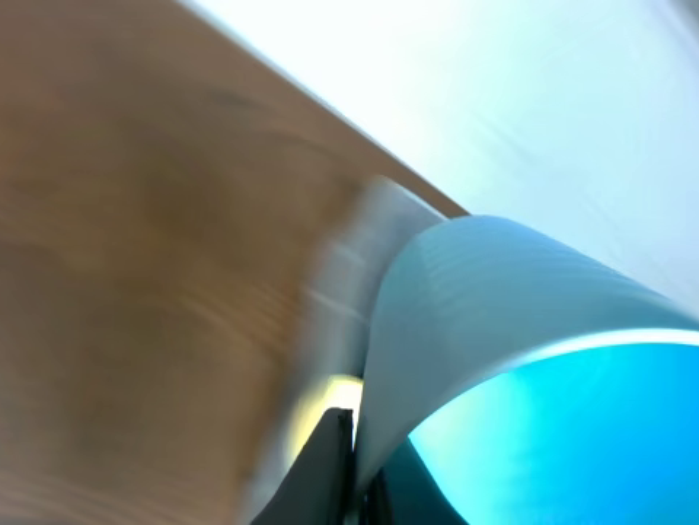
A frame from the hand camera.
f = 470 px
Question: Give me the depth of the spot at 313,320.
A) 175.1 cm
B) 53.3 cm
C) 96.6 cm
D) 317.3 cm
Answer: B

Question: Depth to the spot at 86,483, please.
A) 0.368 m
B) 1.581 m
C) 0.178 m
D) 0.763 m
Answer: A

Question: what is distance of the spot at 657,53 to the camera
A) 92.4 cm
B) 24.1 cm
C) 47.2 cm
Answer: C

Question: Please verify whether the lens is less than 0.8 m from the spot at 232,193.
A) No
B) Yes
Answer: B

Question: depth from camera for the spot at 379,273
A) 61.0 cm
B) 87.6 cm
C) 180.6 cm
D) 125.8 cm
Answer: A

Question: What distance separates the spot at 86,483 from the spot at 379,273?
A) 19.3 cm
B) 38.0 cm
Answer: B

